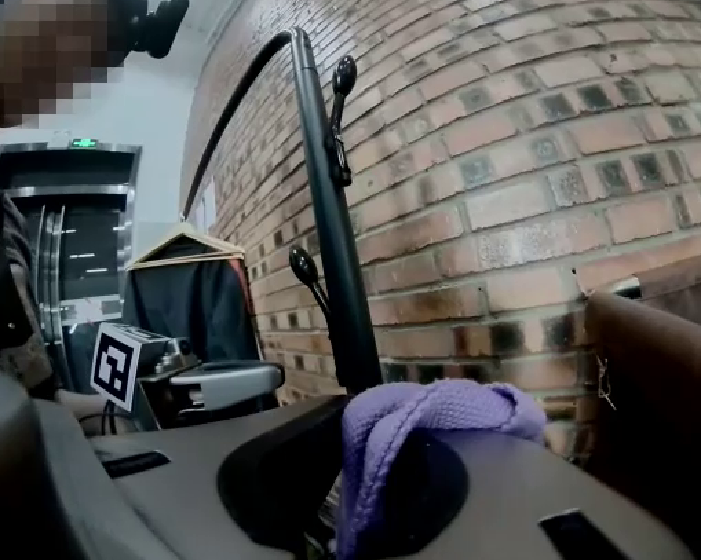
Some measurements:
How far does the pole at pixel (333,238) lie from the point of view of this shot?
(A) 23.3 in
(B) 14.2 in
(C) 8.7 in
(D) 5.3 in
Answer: (D)
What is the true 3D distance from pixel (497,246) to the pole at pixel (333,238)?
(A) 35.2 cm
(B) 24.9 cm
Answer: (B)
